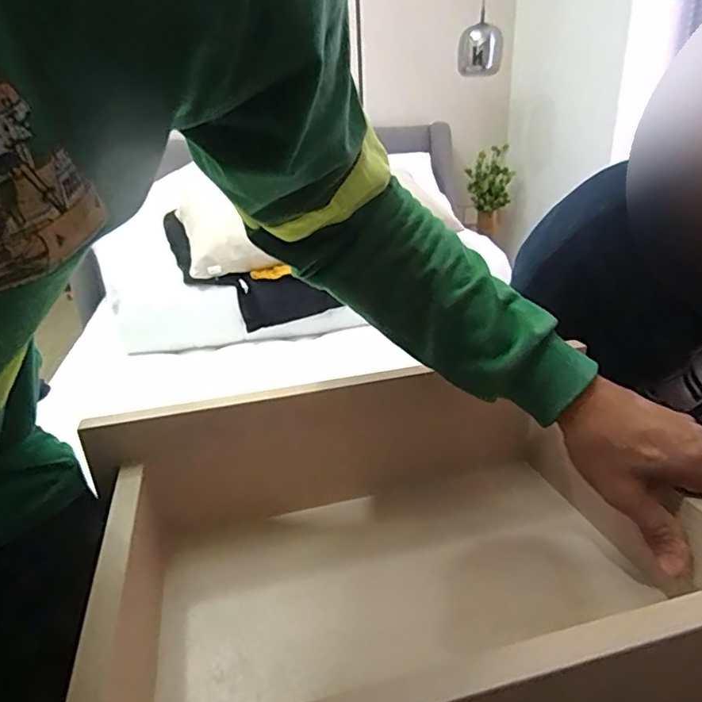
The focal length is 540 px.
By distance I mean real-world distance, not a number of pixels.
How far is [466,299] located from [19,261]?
0.29 m

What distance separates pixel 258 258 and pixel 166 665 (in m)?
1.12

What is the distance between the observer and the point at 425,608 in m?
0.38

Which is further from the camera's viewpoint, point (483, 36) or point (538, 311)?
point (483, 36)

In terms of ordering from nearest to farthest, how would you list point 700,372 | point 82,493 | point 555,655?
point 555,655, point 82,493, point 700,372

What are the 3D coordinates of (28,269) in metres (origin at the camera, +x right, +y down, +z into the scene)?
(-0.129, -0.032, 0.217)

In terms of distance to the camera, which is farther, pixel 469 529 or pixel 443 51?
pixel 443 51

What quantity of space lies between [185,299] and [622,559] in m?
1.22

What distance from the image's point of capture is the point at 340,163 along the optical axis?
33.0 centimetres

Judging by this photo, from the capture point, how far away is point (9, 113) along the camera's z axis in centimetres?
18.4

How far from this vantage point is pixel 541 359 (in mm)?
385

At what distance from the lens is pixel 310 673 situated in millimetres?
340

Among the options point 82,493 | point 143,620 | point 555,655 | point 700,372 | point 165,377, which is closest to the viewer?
point 555,655

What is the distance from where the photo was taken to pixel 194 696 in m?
0.34

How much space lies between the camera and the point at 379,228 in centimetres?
41.3

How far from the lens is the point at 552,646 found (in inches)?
10.65

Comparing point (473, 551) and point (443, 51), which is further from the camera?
point (443, 51)

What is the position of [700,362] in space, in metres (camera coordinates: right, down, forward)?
(0.369, 0.014, 0.569)

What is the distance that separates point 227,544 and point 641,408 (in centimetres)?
35.8

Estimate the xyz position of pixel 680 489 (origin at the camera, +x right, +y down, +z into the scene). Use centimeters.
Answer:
(23.0, 9.8, 37.0)

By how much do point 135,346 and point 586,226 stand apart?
1.13 m

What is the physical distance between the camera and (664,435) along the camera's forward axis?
0.36m

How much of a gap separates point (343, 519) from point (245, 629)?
0.15m
